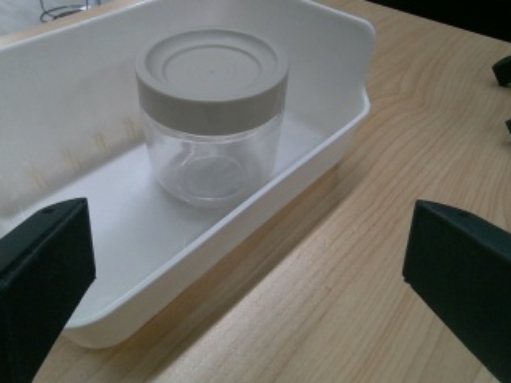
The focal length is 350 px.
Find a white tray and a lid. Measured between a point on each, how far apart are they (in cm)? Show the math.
White tray: at (10, 123), depth ≈ 20.1 cm
Lid: at (209, 71), depth ≈ 18.1 cm
Offset in the image plane ≈ 11.9 cm
Depth offset = 20.1 - 18.1 = 2.0 cm
Total distance = √(offset in the image plane² + depth offset²) = √(11.9² + 2.0²) = 12.1 cm
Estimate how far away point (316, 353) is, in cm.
17.0
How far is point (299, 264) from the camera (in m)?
0.203
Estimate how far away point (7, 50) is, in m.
0.183
